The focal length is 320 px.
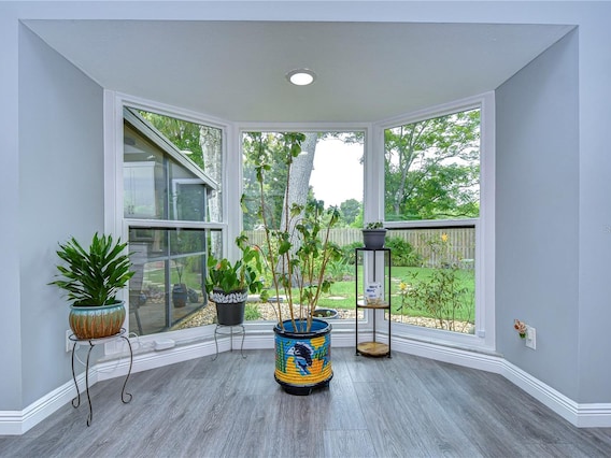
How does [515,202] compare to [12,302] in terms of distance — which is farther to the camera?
[515,202]

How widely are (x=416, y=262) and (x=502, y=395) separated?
111 cm

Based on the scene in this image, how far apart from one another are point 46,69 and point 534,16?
8.88 feet

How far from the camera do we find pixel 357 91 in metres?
2.37

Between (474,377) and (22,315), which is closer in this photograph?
(22,315)

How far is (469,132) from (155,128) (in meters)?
2.56

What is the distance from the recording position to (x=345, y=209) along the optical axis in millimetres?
3026

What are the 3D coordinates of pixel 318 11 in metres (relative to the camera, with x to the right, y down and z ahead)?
(0.07, -1.12, 1.65)

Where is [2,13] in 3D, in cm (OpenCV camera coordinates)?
(-158, -113, 163)

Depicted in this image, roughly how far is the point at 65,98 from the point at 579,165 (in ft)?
9.90

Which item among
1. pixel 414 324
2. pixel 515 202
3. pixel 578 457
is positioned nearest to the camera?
pixel 578 457

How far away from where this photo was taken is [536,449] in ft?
5.11

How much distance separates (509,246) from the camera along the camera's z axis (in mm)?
2308

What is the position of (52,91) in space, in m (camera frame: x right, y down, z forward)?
(-1.51, -0.82, 1.86)

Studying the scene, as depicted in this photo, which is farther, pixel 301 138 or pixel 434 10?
pixel 301 138

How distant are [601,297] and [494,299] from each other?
76cm

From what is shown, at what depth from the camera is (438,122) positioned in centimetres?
276

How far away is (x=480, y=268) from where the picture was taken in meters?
2.55

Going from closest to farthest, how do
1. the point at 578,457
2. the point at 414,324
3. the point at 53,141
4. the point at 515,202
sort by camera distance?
the point at 578,457, the point at 53,141, the point at 515,202, the point at 414,324

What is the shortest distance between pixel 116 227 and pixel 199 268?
29.8 inches

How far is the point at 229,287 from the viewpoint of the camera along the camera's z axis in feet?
8.25

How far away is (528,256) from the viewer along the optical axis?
6.96ft

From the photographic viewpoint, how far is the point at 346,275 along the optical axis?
3005mm
